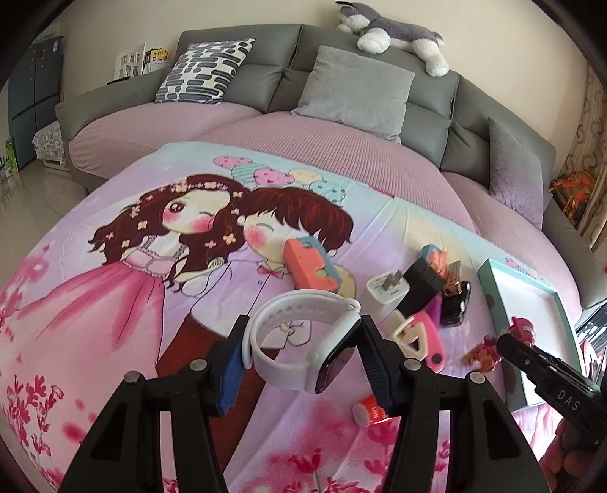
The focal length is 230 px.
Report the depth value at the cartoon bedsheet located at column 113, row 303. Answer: The depth is 155 millimetres.
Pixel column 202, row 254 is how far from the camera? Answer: I'd estimate 220 millimetres.
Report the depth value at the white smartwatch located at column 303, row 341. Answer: I'd estimate 183 millimetres.
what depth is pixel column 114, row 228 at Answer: About 209 millimetres from the camera.
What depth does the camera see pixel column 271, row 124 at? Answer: Around 579 millimetres.
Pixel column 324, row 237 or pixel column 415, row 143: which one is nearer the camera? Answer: It's pixel column 324, row 237.
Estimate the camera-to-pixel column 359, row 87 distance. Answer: Approximately 651 millimetres.
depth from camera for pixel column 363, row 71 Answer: About 642 millimetres.
